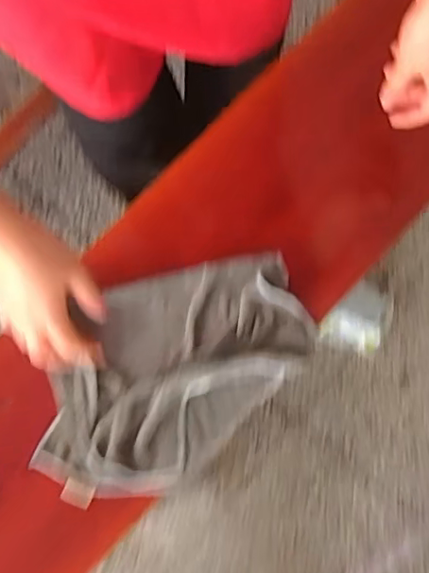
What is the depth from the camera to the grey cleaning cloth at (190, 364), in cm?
53.5
